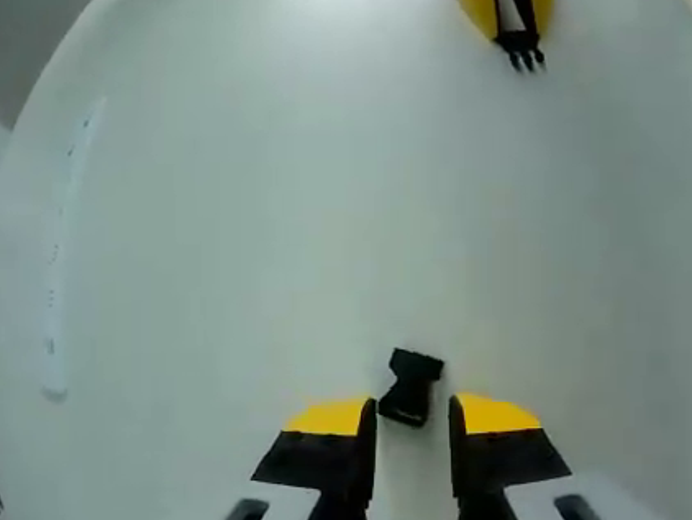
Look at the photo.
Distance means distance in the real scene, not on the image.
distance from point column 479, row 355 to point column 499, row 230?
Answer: 2.1 inches
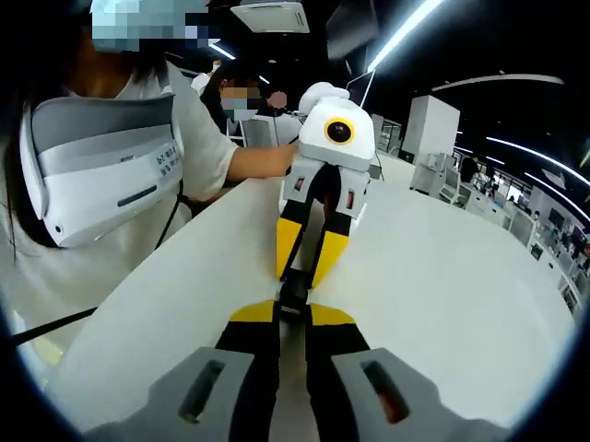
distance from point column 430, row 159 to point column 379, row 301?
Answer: 189.2 inches
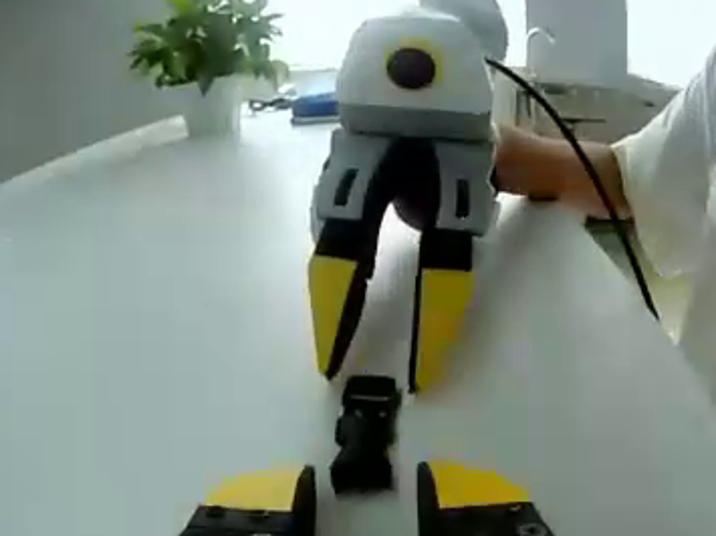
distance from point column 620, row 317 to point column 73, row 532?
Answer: 10.6 inches
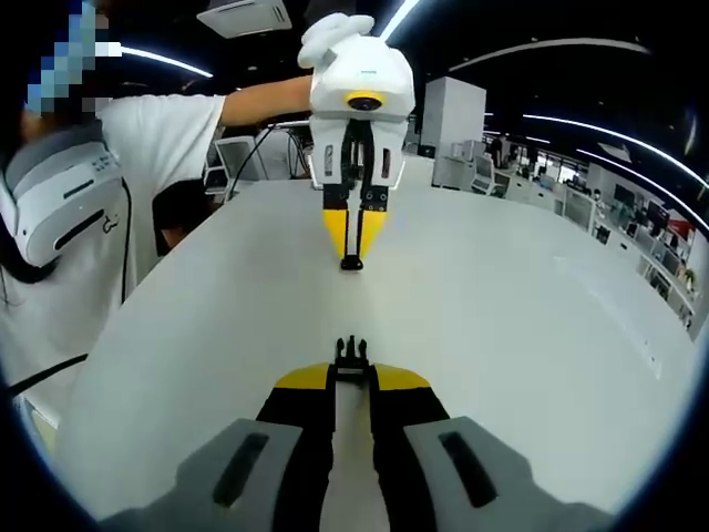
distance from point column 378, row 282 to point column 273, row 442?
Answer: 6.8 inches
